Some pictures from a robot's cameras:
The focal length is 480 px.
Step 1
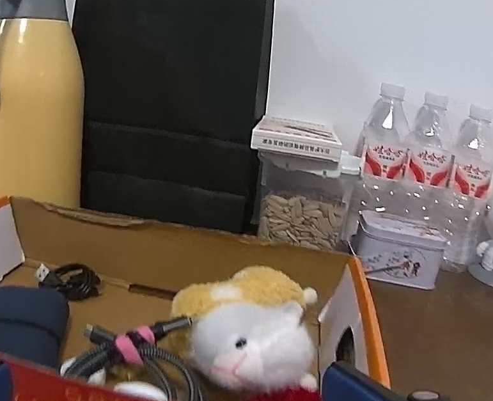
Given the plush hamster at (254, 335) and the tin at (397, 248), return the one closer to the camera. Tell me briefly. Pretty sure it's the plush hamster.
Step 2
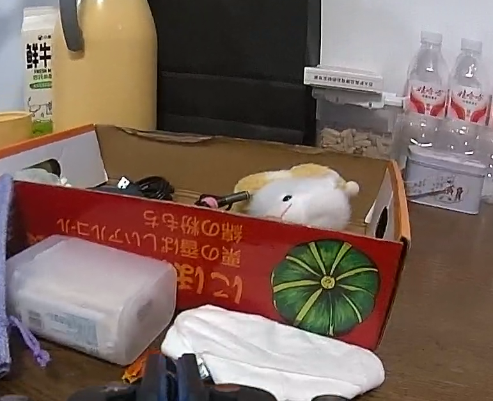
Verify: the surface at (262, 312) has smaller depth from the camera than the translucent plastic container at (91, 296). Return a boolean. false
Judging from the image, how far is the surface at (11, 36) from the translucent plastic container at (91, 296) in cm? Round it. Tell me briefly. It's about 84 cm.
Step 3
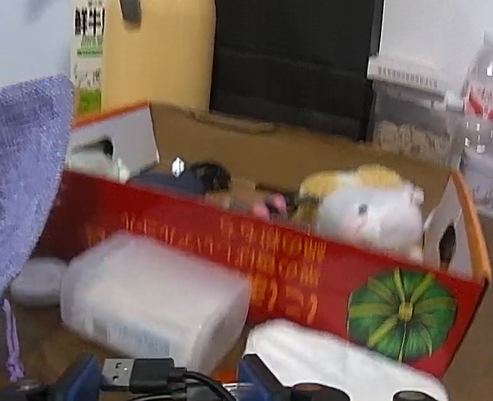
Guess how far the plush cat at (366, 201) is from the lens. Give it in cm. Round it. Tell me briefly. Roughly 31 cm from the viewpoint.
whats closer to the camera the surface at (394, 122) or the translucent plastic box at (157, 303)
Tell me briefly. Looks like the translucent plastic box at (157, 303).
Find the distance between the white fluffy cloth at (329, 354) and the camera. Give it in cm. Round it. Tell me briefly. It's roughly 24 cm from the lens.
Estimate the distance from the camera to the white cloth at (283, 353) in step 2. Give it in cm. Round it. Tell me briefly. I'd estimate 23 cm.
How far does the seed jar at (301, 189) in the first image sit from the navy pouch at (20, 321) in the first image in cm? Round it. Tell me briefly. Straight line: 35 cm.
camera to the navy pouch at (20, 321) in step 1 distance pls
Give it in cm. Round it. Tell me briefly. About 28 cm.
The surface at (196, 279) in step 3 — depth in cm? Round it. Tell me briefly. About 24 cm from the camera.
